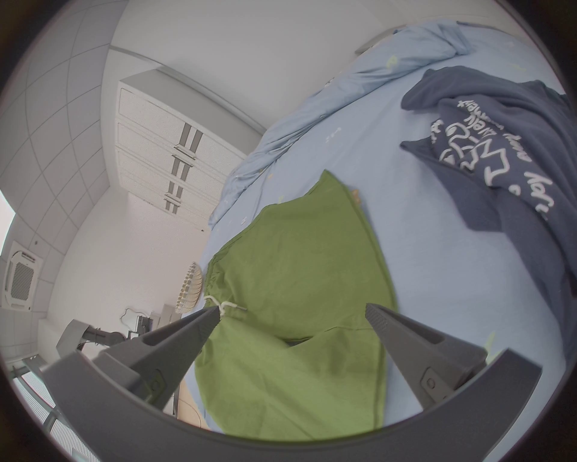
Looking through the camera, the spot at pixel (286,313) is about 19.1 centimetres away.
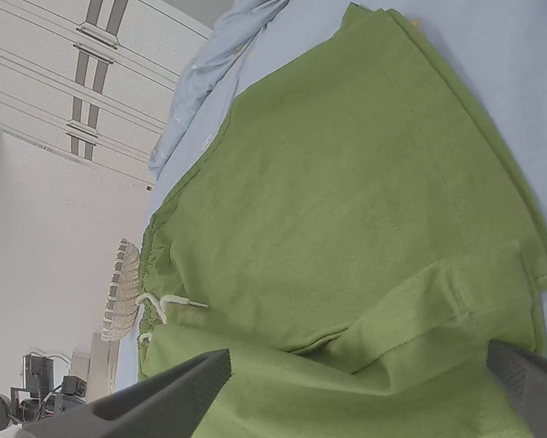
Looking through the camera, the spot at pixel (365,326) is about 9.7 centimetres away.
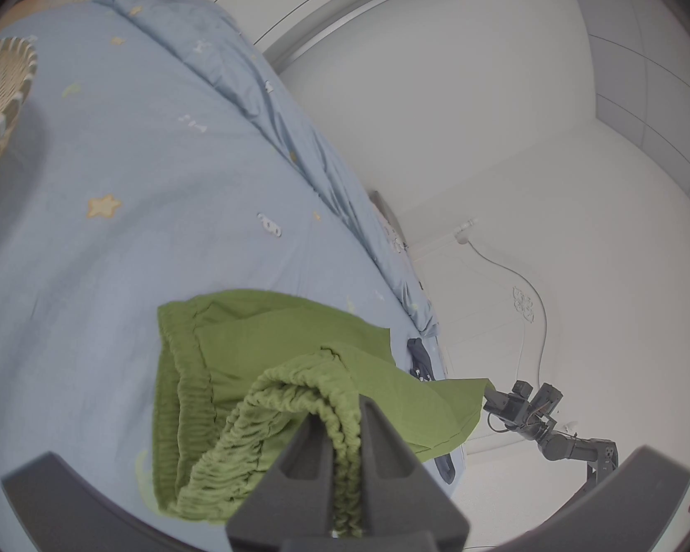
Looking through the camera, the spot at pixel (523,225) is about 118.5 centimetres away.
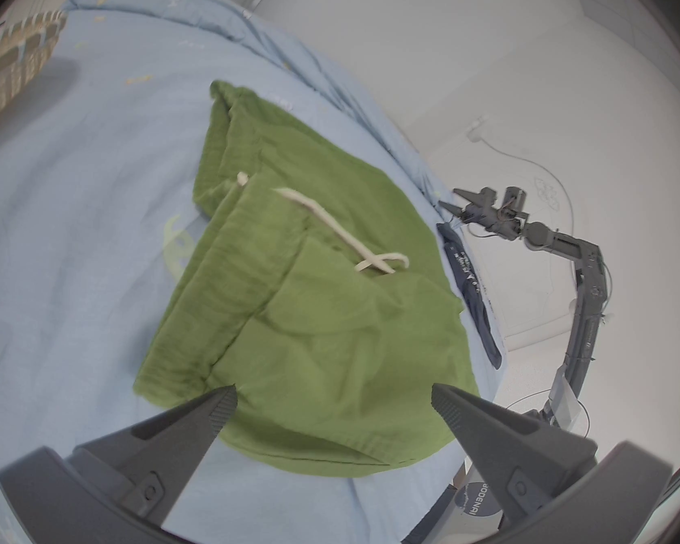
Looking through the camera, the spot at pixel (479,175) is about 112.8 centimetres away.
